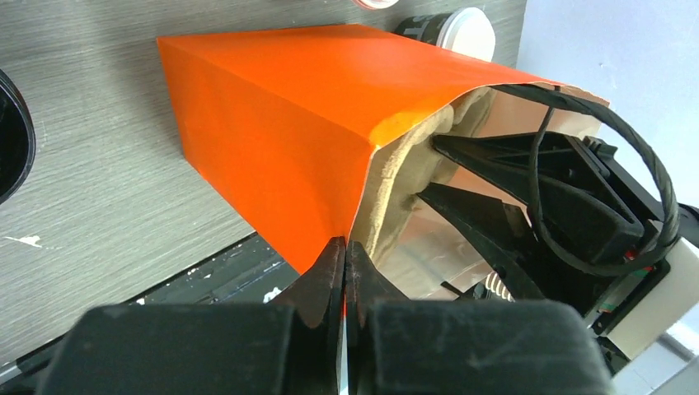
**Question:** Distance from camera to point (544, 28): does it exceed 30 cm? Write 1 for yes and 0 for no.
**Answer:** 1

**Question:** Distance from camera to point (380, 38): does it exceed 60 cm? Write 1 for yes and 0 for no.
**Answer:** 0

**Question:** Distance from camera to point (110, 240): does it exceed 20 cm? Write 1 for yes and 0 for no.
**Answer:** 1

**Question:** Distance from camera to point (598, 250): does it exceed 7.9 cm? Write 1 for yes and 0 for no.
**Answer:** 1

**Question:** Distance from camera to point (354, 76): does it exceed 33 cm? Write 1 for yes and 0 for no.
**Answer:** 0

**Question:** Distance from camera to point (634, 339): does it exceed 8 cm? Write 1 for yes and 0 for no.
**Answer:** 1

